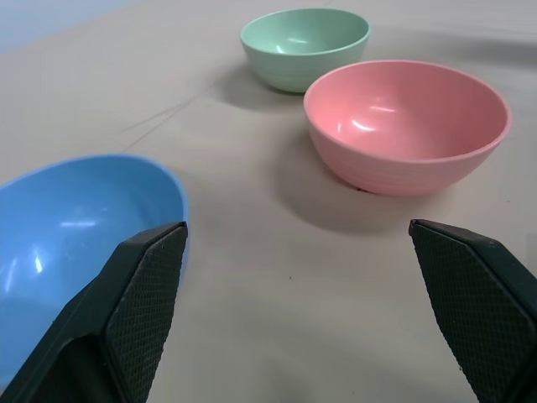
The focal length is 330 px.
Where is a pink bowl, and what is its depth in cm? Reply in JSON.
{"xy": [406, 125], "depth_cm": 26.9}
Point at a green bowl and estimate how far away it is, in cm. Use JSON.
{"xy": [304, 46], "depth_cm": 38.0}
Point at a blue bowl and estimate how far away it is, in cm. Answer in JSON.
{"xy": [76, 252], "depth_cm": 21.5}
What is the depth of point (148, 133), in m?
0.33
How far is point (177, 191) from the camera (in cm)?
19.1
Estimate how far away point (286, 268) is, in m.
0.21
